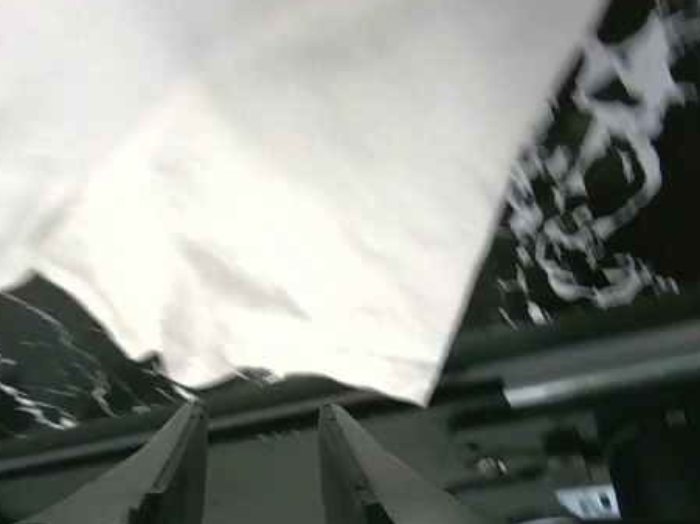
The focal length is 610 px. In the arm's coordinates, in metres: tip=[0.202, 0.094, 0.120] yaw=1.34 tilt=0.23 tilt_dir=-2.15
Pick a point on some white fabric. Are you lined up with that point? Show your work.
White fabric: at (250, 157)
Spot straight below the gripper: (327, 180)
Offset right in the image ≈ -0.029 m
Offset up in the image ≈ 0.008 m
Image right, in the arm's axes = (cos(yaw), sin(yaw)) = (cos(1.34), sin(1.34)) = (0.229, 0.973)
Image up, in the arm's axes = (-sin(yaw), cos(yaw)) = (-0.973, 0.229)
Move = offset right · image right + offset up · image up = -0.029 · (0.229, 0.973) + 0.008 · (-0.973, 0.229) = (-0.014, -0.026) m
New position = tip + move = (0.202, 0.094) + (-0.014, -0.026) = (0.188, 0.068) m
Length of the move = √((-0.014)² + (-0.026)²) = 0.030 m
Lined up (within 0.02 m)? 0.030 ≥ 0.02, so no
